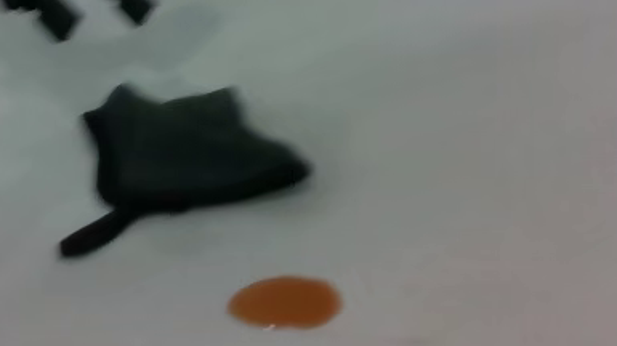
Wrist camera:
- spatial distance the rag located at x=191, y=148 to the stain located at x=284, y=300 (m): 0.119
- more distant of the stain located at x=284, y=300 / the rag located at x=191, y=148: rag
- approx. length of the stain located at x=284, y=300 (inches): 2.0
